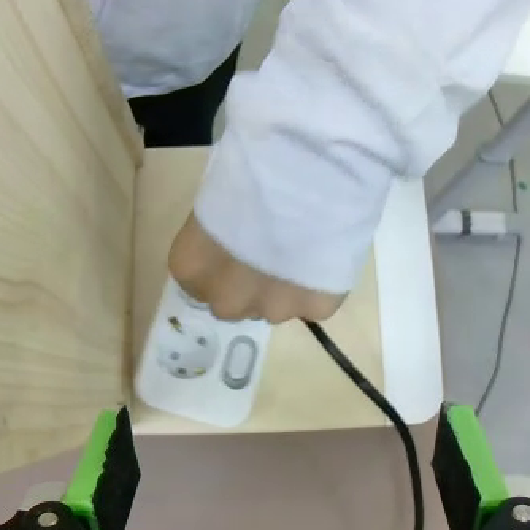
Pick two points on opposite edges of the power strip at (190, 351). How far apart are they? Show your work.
Physical size: about 7.2 cm
Endpoints: (148, 338), (263, 374)
Size in pixels = sqrt((263 - 148)^2 + (374 - 338)^2) = 121 px
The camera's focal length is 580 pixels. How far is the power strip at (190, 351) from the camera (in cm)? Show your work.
Distance = focal length * physical size / size in pixels = 580 * 7.2 / 121 = 34.5 cm
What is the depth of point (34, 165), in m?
0.20
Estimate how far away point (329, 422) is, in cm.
36.6
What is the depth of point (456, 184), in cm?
109.4
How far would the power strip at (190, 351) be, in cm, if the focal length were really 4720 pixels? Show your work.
Distance = focal length * physical size / size in pixels = 4720 * 7.2 / 121 = 280.9 cm
